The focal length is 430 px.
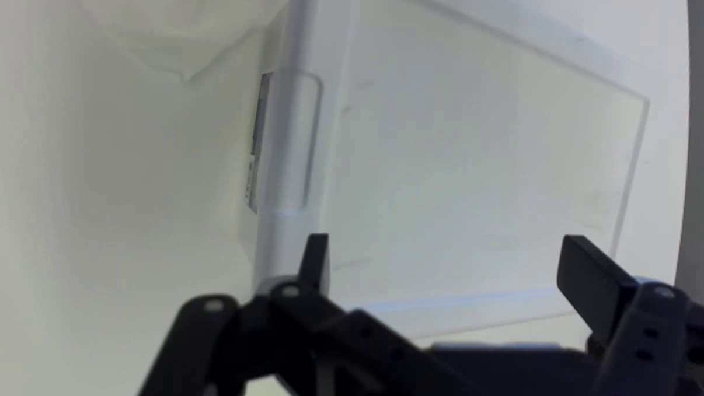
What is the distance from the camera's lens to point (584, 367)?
89 millimetres

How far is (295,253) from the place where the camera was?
0.668 feet

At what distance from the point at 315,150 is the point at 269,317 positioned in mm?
103

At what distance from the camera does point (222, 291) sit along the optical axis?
0.31 m

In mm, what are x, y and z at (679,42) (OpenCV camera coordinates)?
(476, -226, 614)

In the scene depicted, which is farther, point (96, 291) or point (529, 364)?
point (96, 291)

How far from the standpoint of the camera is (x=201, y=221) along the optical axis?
11.52 inches

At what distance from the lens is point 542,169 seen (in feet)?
1.05

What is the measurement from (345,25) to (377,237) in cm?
11.6

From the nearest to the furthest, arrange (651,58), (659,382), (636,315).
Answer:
(659,382) → (636,315) → (651,58)

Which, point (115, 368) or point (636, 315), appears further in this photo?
point (115, 368)

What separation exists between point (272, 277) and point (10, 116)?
167 millimetres

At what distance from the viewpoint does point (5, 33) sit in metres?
0.22

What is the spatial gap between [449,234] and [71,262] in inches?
9.10

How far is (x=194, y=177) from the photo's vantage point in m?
0.28

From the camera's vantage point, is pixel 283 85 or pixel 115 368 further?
pixel 115 368

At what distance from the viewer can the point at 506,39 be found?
0.27 meters

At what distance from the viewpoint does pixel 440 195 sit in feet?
0.88

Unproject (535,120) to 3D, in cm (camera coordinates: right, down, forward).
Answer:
(13.1, -5.6, 30.5)

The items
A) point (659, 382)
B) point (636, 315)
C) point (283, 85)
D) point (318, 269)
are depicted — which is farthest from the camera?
point (283, 85)

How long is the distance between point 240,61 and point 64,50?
97 millimetres

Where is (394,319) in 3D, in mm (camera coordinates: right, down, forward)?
(27, 78, 272)

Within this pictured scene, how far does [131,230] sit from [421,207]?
0.18 m
